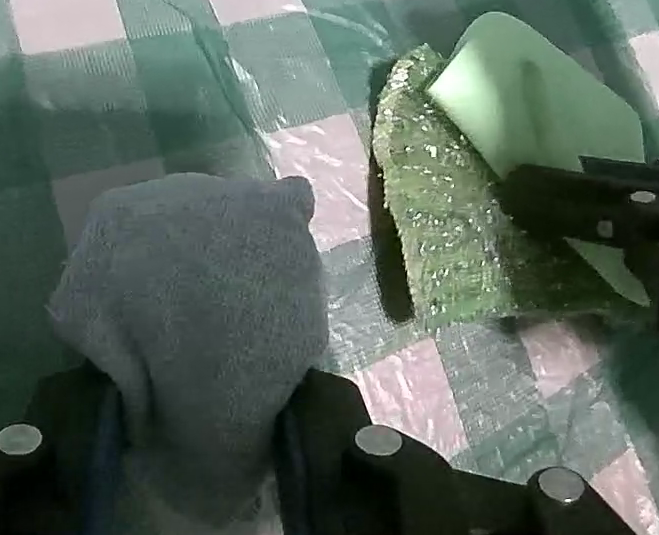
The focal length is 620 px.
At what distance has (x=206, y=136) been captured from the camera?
0.155m

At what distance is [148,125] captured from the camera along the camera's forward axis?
0.486 ft

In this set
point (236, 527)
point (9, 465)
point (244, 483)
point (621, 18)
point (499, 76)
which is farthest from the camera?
point (621, 18)

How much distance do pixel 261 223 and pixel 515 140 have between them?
0.351ft

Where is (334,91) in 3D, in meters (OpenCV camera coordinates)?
(0.002, -0.051, 0.174)

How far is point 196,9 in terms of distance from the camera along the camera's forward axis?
15.8cm

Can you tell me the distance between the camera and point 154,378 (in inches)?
3.62

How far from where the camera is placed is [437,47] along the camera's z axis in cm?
19.2

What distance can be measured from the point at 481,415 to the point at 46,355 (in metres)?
0.123

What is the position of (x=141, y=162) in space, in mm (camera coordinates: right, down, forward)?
(-47, -26, 146)

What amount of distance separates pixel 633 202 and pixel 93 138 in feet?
0.451

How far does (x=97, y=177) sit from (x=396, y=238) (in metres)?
0.084

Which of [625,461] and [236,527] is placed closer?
[236,527]

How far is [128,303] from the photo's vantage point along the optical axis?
89 mm

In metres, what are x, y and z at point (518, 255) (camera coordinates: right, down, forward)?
(0.056, -0.002, 0.175)

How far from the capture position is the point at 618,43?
0.230 metres

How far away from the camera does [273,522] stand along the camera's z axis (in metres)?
0.147

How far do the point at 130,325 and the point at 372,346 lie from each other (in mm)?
89

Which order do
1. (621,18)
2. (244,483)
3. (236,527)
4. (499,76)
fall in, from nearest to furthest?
(244,483) → (236,527) → (499,76) → (621,18)

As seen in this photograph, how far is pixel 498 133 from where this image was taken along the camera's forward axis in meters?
0.173

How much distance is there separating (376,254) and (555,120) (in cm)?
6.8

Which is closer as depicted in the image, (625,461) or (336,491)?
(336,491)

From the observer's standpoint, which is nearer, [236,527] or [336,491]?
[336,491]
